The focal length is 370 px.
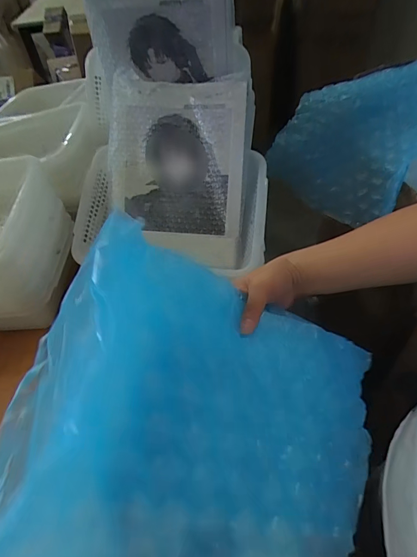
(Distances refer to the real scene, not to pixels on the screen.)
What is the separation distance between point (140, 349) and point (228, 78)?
0.555 m

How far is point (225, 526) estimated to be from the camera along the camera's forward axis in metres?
0.318

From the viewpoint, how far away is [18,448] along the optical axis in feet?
0.994

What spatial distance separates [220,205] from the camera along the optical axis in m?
0.712

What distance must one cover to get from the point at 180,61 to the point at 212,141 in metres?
0.164

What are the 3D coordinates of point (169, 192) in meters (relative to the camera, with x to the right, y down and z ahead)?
(-0.076, -0.168, 0.723)

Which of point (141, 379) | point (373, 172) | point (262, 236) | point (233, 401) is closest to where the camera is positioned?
point (141, 379)

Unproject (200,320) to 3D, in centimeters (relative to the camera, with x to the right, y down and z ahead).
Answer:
(-0.8, 3.8, 33.5)

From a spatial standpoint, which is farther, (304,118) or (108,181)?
(304,118)

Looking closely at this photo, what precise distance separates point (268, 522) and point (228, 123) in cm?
61.0

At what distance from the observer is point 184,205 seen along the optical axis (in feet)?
2.351

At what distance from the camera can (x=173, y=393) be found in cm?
30.1

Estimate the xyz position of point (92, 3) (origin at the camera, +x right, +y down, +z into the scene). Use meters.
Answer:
(-0.212, -0.503, 0.680)

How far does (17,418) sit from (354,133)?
83.7 cm

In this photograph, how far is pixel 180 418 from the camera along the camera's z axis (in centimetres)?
30.3

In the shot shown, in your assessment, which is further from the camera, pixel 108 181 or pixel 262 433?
pixel 108 181

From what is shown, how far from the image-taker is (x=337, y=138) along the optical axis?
82.5 cm

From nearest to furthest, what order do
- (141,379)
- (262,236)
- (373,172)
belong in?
1. (141,379)
2. (262,236)
3. (373,172)

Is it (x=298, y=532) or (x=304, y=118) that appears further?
(x=304, y=118)

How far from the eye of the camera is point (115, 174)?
73.1 centimetres

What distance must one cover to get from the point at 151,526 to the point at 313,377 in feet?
0.664

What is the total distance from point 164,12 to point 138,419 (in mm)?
748

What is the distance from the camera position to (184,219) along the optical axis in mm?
717
